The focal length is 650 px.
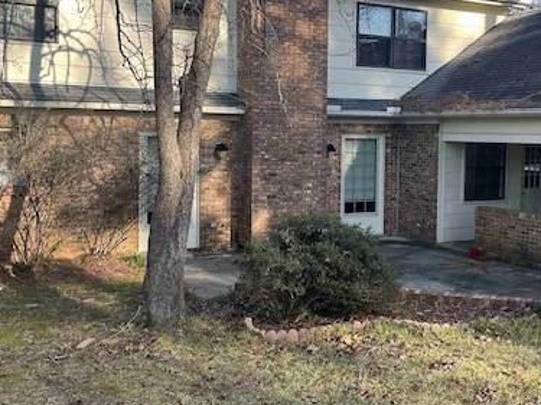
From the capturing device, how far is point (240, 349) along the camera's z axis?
6202mm

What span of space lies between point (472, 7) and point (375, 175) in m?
4.88

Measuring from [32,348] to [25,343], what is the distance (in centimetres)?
19

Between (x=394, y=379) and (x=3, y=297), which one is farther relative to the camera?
(x=3, y=297)

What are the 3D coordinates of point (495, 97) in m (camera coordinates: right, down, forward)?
(4.11, -1.92, 11.50)

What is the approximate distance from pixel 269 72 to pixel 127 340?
20.2 feet

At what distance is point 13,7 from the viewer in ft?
34.6

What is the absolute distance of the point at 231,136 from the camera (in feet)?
38.7

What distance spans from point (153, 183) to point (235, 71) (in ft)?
8.90

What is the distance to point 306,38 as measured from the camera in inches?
460

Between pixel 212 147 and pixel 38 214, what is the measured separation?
10.6ft

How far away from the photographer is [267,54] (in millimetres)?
8276

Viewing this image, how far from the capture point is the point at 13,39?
10.6 metres

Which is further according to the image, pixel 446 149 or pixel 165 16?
pixel 446 149

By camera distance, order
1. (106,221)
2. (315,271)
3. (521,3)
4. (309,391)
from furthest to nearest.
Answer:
(521,3) > (106,221) > (315,271) > (309,391)

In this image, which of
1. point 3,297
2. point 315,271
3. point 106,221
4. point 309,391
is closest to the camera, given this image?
point 309,391

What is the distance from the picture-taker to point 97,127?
10.7 meters

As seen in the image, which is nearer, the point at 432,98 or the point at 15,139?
the point at 15,139

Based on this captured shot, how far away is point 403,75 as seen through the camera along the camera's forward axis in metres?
13.9

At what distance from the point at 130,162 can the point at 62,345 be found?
474 cm

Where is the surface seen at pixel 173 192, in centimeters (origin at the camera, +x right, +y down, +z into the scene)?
(-98, -11, 676)

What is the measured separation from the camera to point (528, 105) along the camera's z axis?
1052 centimetres

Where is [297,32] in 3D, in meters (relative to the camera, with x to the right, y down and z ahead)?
(0.50, -3.08, 11.59)
